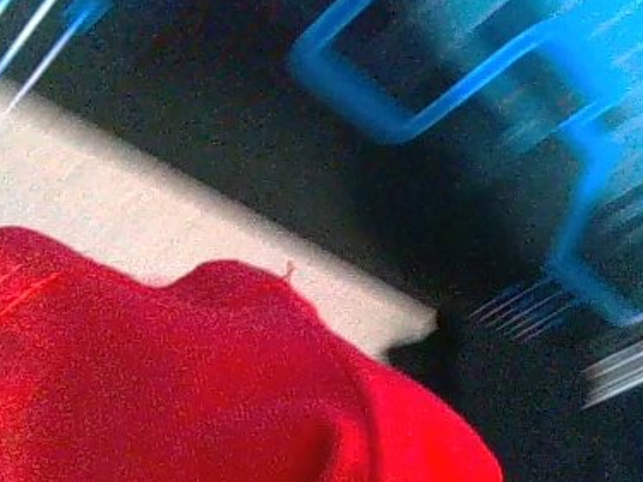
By my estimate, the spot at pixel x=504, y=446 is 56.2 cm from the camera.
By my estimate, the spot at pixel x=336, y=71 is 48.6 cm from the camera.
By my estimate, the spot at pixel x=607, y=38 is 49.2 cm from the camera.
By my estimate, the spot at pixel x=38, y=38 is 44.0 cm from the camera.
